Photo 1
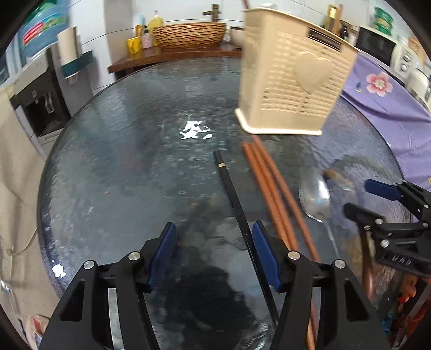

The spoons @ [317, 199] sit 0.13 meters from the camera.
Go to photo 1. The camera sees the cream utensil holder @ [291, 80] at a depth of 0.14 meters.
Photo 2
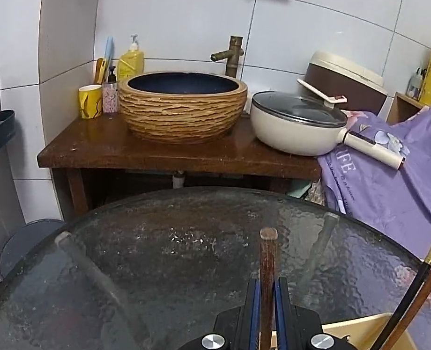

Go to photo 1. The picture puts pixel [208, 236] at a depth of 0.13 meters.
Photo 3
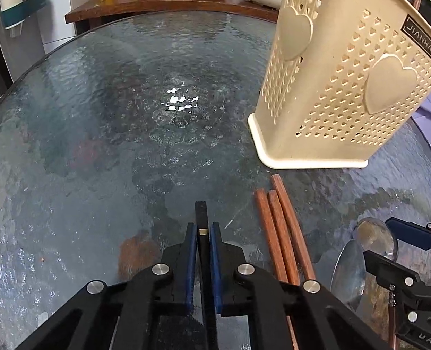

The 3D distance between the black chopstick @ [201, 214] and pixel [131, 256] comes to 0.05 meters.
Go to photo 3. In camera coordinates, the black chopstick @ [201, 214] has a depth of 0.13 meters.
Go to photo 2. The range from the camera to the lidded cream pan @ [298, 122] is 0.70 meters.
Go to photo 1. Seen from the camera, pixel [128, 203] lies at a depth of 0.14 meters.
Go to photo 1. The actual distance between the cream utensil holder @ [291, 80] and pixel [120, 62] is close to 0.81 meters.
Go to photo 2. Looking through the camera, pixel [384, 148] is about 0.67 meters away.
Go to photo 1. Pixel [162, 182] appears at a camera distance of 0.16 meters.
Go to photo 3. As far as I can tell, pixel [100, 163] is 0.15 meters from the camera.
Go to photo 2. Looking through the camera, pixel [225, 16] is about 0.96 meters away.
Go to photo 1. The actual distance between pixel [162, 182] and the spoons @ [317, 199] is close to 0.15 meters.
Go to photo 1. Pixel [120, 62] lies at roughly 0.54 meters from the camera.
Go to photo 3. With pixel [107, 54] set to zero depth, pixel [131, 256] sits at -0.13 meters.
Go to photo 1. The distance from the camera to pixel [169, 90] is 0.28 meters.
